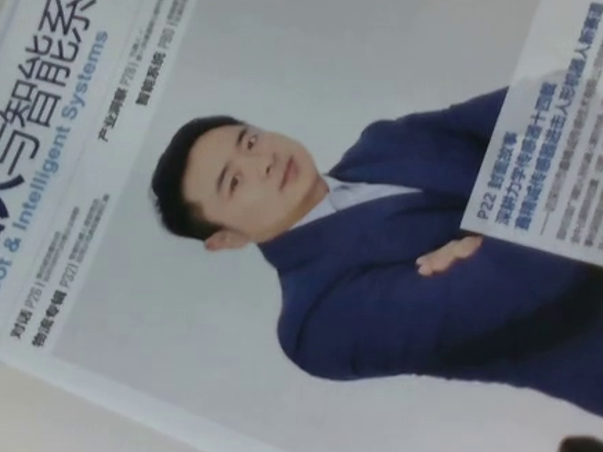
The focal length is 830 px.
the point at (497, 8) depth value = 297 millimetres
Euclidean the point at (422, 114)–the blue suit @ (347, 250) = 55 millimetres
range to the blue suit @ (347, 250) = 289 millimetres
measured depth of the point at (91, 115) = 338 millimetres
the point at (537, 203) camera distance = 274 millimetres
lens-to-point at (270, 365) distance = 285 millimetres
